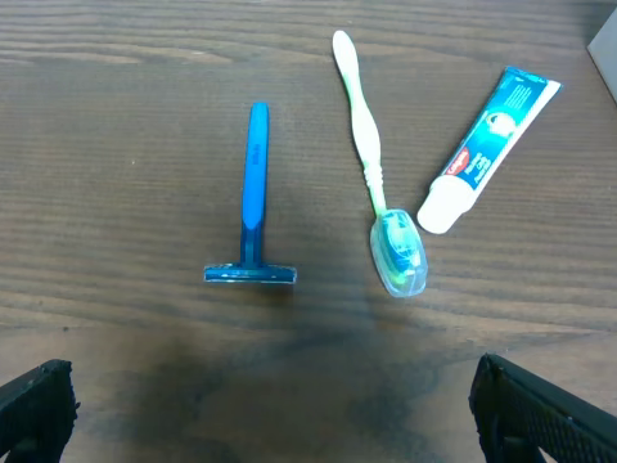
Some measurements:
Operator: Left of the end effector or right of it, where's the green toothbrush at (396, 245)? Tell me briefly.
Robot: It's right for the green toothbrush at (396, 245).
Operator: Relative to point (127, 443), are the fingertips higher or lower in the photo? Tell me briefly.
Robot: In the photo, the fingertips appear higher than point (127, 443).
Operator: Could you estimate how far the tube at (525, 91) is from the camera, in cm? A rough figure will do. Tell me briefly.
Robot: It's roughly 24 centimeters from the lens.
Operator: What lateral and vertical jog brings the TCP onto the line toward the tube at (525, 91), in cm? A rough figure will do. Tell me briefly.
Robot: 15 centimeters right and 4 centimeters up to line up with the tube at (525, 91).
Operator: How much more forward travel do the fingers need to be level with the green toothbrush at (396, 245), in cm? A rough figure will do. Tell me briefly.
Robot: Close to 9 centimeters.
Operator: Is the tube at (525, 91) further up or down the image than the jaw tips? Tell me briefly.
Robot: In the image, the tube at (525, 91) appears further up.
